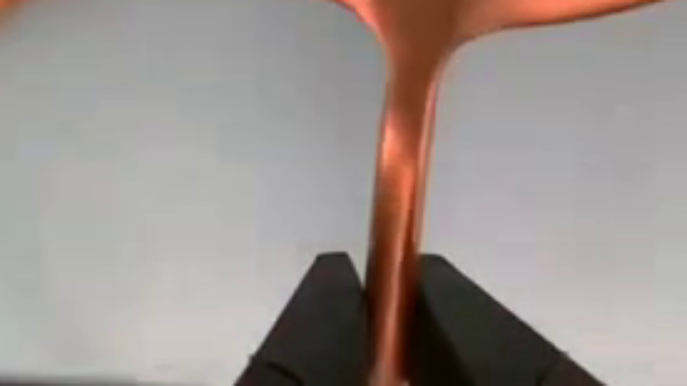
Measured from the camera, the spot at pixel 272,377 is 7.2 cm away.
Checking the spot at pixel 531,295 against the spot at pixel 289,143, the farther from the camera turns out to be the spot at pixel 531,295.
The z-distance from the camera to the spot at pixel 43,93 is 11.0 cm.
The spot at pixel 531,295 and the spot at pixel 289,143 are 6.1 cm apart.
